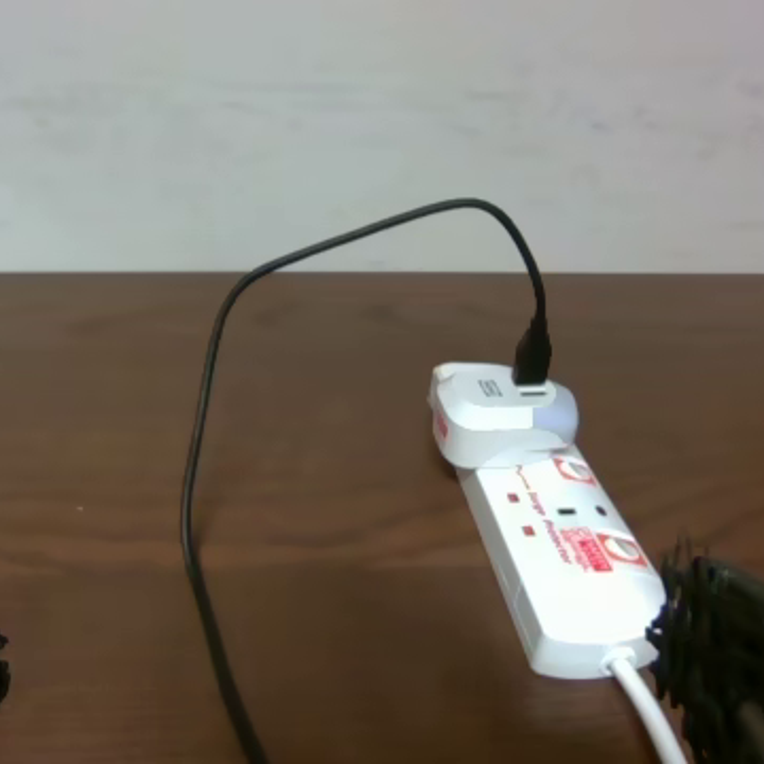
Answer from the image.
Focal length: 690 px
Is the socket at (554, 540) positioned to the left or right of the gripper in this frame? right
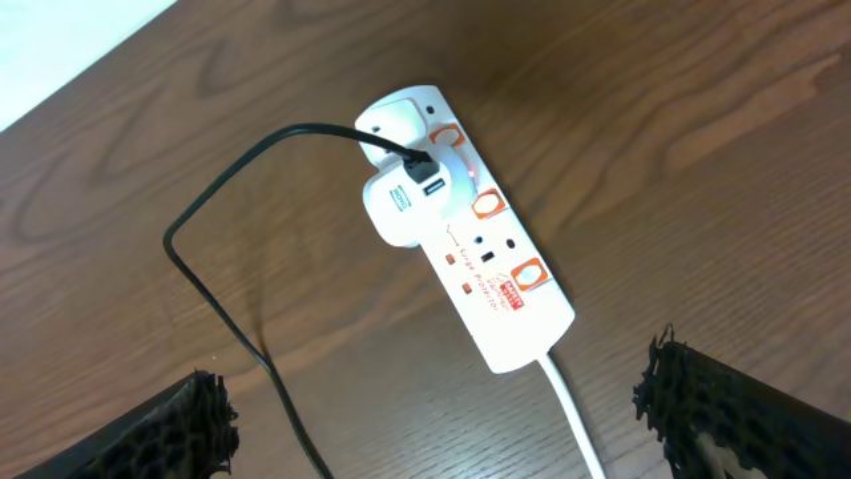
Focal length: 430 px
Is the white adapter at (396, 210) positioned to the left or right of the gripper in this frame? left
